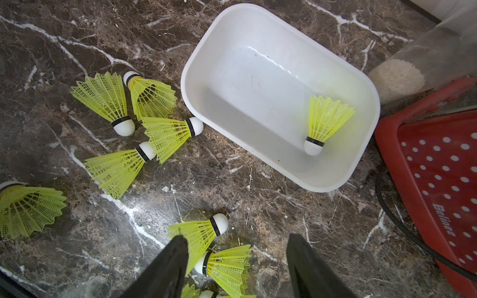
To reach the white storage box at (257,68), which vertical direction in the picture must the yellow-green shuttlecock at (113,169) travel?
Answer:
up
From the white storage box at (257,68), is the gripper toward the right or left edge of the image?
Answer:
left
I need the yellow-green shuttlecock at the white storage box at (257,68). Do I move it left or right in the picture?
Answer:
right
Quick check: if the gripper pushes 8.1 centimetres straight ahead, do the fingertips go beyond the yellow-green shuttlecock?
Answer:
no
